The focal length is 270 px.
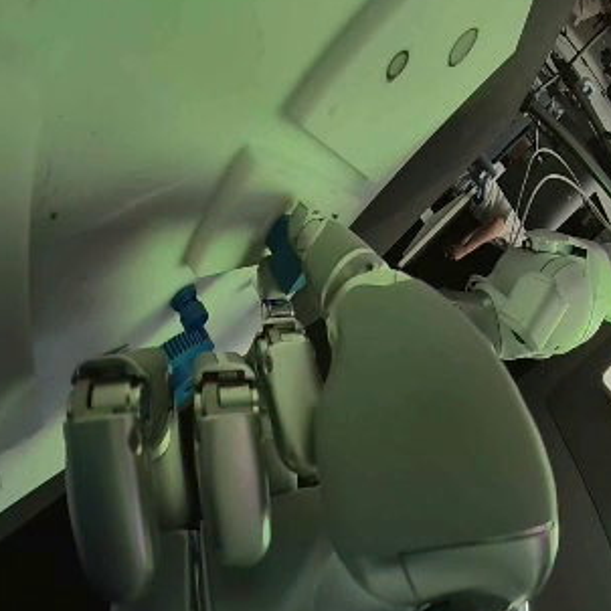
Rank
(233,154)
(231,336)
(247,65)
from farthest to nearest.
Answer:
(231,336) → (233,154) → (247,65)

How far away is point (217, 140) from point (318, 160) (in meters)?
0.059

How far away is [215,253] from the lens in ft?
0.368

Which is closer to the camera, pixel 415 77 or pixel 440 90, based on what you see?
pixel 415 77

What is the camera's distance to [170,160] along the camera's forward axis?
0.234 ft

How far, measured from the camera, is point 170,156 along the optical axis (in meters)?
0.070

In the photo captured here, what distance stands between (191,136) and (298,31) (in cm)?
4.0

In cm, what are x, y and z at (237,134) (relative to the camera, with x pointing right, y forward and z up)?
(-2.3, 8.3, 4.5)

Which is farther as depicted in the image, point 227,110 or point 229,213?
point 229,213

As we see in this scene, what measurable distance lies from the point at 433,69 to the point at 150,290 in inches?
6.15

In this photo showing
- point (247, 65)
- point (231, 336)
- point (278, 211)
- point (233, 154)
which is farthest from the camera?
point (231, 336)

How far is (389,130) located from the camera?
138 millimetres

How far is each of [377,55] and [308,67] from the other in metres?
0.025

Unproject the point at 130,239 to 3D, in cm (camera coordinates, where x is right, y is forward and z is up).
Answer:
(-5.8, 8.0, 1.8)

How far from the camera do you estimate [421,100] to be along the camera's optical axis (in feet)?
0.422

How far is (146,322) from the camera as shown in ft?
0.398

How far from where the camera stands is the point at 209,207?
0.324 ft

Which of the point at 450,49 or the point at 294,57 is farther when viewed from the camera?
the point at 450,49

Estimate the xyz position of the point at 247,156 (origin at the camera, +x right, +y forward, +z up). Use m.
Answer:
(-0.021, 0.091, 0.042)

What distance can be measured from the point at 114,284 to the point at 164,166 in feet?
0.133

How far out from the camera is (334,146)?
114 mm

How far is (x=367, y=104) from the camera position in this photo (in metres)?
0.103

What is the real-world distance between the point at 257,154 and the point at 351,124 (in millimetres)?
44
